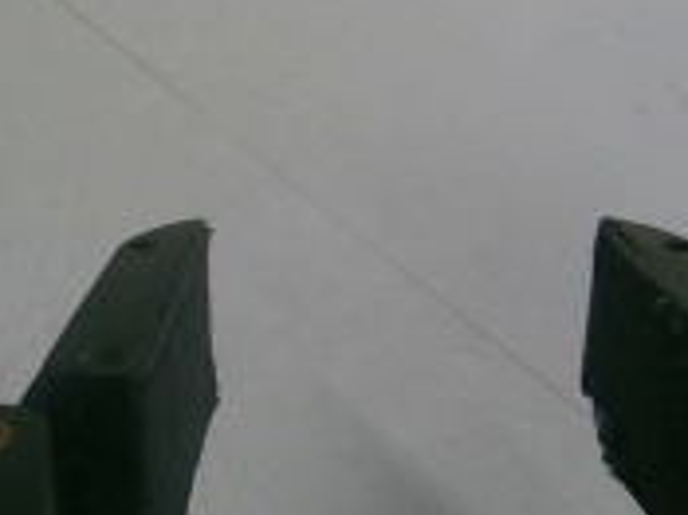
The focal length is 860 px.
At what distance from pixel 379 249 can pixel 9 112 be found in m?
0.09

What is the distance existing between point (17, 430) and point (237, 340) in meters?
0.09

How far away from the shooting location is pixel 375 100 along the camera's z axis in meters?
0.20

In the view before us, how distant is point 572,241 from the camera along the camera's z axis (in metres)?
0.17

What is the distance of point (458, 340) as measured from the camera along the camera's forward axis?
160mm

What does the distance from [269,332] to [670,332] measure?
0.293 feet

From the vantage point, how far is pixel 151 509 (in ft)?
0.24

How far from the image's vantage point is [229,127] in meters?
0.19

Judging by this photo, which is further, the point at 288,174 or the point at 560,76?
the point at 560,76

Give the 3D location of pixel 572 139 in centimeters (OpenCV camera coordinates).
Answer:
(5.1, -2.7, 19.2)

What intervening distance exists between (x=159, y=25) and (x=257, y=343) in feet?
0.32

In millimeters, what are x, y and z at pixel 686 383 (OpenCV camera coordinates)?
(31, 12, 80)

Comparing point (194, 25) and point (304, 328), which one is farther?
point (194, 25)

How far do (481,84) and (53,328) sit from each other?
0.364 feet

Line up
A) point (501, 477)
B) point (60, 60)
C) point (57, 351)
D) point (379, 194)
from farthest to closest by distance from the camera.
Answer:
point (60, 60) > point (379, 194) > point (501, 477) > point (57, 351)

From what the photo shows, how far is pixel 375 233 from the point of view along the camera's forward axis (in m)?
0.17

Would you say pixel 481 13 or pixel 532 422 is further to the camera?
pixel 481 13

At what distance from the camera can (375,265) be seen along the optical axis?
0.555ft

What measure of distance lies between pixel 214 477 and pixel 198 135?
79mm

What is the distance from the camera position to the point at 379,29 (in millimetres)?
212

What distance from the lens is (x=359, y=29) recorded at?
212mm

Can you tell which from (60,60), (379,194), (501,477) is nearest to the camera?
(501,477)

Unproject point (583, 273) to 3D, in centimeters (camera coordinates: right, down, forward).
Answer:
(4.7, 0.3, 17.0)
